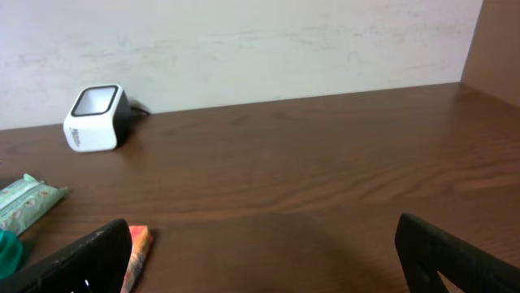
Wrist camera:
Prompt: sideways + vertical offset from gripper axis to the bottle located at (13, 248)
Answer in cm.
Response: Go 26.5 centimetres to the left and 14.8 centimetres down.

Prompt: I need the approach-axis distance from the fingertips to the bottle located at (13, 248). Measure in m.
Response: The bottle located at (13, 248) is 0.138 metres ahead.

